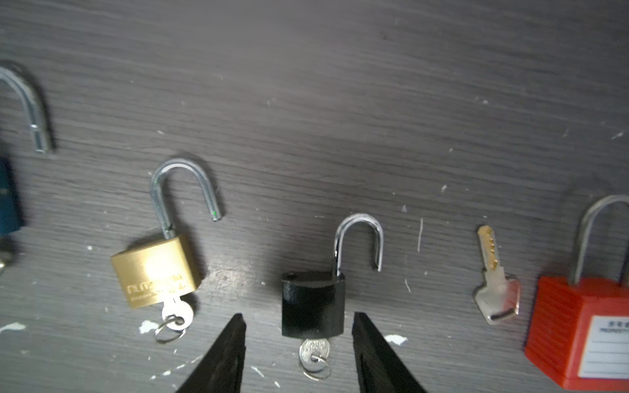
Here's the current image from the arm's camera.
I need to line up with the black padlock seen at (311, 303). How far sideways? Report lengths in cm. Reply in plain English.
Maybe 0.7 centimetres right.
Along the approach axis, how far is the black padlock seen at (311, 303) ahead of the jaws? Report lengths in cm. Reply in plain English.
Roughly 1.1 centimetres.
